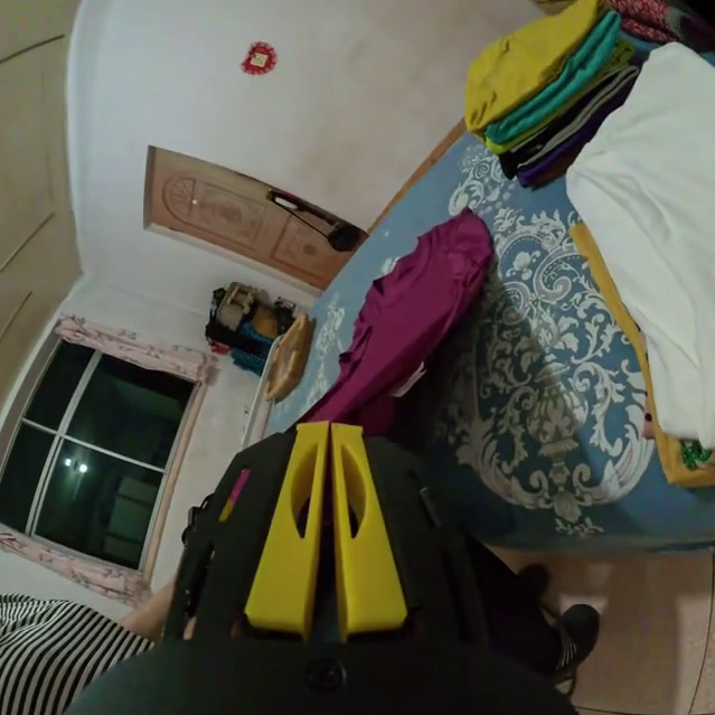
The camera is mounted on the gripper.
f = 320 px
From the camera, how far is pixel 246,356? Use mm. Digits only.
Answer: 4370
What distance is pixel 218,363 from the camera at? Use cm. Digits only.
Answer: 448
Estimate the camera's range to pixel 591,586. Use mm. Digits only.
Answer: 547
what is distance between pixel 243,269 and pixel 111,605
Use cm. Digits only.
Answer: 467
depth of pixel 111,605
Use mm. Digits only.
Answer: 2172
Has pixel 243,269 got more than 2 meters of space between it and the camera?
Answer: Yep
